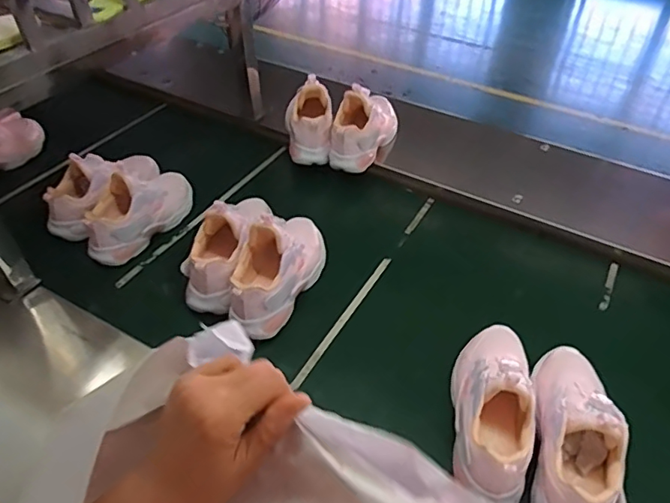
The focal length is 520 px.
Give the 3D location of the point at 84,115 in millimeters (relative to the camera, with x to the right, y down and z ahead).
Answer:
(-511, -277, 1081)

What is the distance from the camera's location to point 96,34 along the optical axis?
68.3 cm

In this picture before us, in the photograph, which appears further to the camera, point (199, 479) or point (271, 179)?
point (271, 179)

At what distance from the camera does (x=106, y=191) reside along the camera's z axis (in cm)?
80.4

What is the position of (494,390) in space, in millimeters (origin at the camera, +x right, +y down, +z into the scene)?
(167, 145, 531)

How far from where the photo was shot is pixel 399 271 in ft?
2.594

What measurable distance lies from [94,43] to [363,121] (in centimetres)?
43.7

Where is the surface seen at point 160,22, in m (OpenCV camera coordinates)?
(-0.255, -0.337, 0.772)

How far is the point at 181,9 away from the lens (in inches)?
31.18

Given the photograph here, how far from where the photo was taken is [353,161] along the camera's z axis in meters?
0.887

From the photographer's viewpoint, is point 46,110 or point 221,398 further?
point 46,110

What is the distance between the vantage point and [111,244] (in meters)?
0.774

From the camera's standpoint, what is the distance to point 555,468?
1.650 ft

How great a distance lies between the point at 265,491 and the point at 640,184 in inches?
42.91

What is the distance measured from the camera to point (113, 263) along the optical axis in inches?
30.77

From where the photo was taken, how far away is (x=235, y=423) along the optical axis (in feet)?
0.978

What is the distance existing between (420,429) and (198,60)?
1.097 metres

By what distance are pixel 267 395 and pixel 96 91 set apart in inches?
39.45

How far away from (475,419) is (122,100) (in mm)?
988

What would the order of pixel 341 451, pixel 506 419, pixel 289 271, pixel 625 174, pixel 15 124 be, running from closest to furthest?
1. pixel 341 451
2. pixel 506 419
3. pixel 289 271
4. pixel 15 124
5. pixel 625 174

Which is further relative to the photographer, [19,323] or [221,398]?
[19,323]

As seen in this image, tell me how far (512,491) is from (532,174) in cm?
86.6

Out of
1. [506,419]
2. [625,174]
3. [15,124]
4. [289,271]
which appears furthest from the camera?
[625,174]
